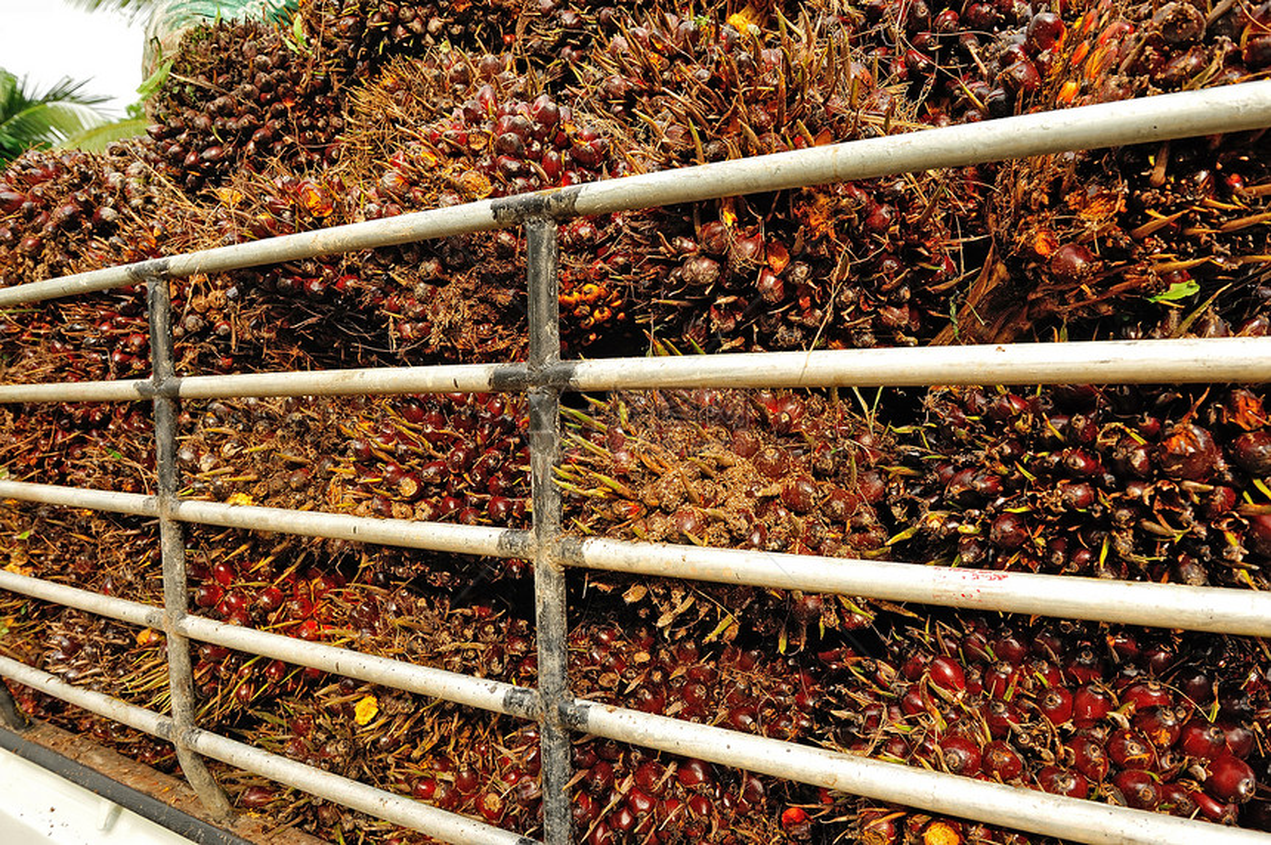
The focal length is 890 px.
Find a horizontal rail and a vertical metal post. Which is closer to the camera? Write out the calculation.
Horizontal rail: at (359, 531), depth ~ 90.3 cm
Vertical metal post: at (173, 551), depth ~ 108.6 cm
Comparison: 90.3 < 108.6
Closer: horizontal rail
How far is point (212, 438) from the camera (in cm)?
113.0
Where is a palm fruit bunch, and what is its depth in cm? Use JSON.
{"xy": [794, 232], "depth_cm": 79.0}
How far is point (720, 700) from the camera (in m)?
0.815
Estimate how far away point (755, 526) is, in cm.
75.5
